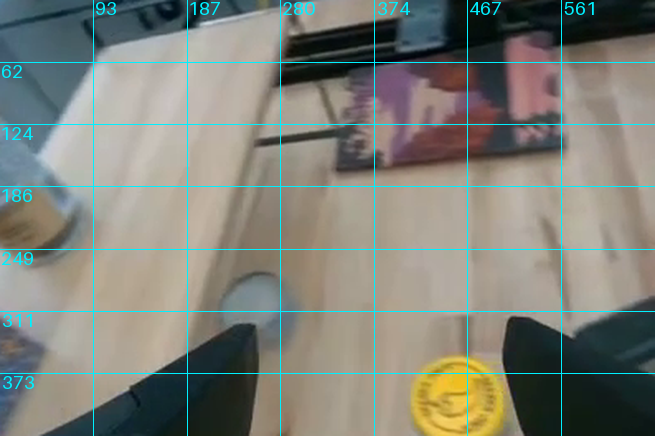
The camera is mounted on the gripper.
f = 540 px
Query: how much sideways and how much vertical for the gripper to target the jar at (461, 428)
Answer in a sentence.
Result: The move is 50 millimeters right and 111 millimeters down.
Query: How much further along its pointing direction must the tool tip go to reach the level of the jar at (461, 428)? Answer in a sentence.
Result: I'd say 119 millimeters.
